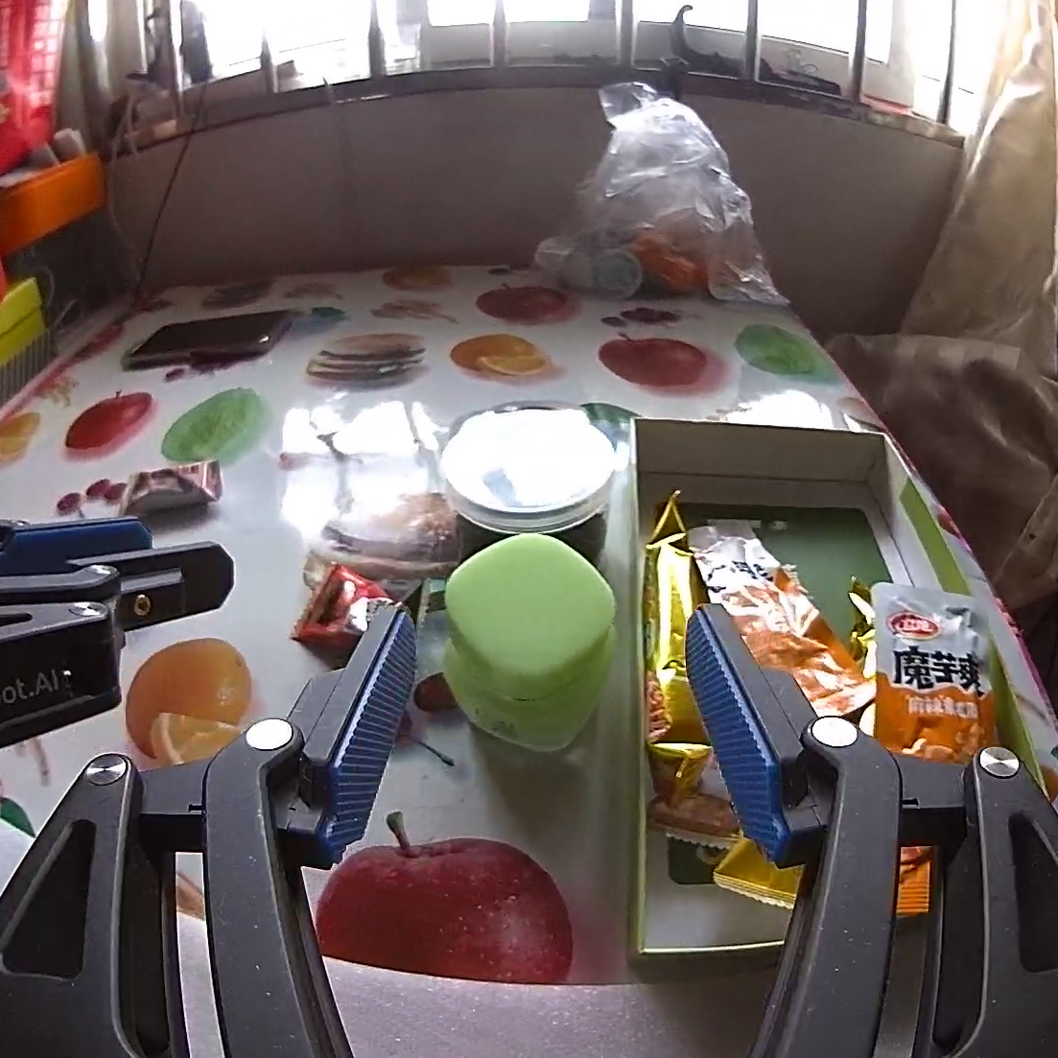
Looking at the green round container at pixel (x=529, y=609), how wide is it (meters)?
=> Best guess: 0.049 m.
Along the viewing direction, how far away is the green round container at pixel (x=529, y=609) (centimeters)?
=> Roughly 17.2 cm from the viewpoint.
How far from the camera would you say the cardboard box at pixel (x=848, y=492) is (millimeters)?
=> 300 mm, roughly.
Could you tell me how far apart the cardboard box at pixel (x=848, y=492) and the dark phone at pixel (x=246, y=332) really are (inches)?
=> Just about 19.2 in.
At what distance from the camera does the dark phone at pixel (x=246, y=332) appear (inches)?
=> 18.5 in or so.
